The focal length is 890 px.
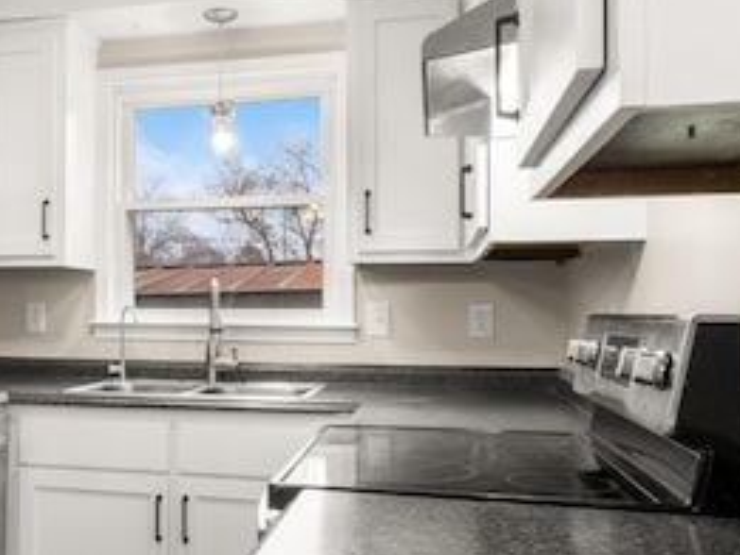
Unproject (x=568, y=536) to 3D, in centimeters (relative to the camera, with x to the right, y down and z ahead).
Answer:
(22, 31, 112)

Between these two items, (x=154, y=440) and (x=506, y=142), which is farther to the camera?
(x=154, y=440)

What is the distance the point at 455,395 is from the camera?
118 inches

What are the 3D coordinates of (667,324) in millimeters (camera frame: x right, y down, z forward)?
(409, 70, 1405)

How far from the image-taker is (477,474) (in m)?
1.50

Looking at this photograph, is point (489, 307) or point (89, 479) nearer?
point (89, 479)

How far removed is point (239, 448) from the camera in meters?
2.68

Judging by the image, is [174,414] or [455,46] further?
[174,414]

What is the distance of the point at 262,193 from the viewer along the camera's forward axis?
11.4 ft

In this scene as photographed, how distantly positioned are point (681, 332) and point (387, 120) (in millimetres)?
1842

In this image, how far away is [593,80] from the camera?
0.81 meters

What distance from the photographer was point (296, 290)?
342 centimetres

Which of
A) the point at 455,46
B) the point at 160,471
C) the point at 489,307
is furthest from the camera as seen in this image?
the point at 489,307

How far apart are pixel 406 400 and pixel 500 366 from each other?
56cm

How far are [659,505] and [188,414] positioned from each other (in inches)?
66.9

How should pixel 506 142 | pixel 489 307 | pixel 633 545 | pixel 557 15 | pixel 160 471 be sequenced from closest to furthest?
pixel 557 15, pixel 633 545, pixel 506 142, pixel 160 471, pixel 489 307

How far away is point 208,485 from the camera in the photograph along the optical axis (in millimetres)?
2681

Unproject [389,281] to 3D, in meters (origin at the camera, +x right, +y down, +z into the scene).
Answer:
(0.05, 0.02, 3.30)

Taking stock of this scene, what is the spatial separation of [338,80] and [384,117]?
513mm

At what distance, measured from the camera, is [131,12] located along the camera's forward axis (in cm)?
313

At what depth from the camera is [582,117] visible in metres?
0.90

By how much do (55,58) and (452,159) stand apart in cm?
144

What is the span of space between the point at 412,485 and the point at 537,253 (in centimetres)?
156
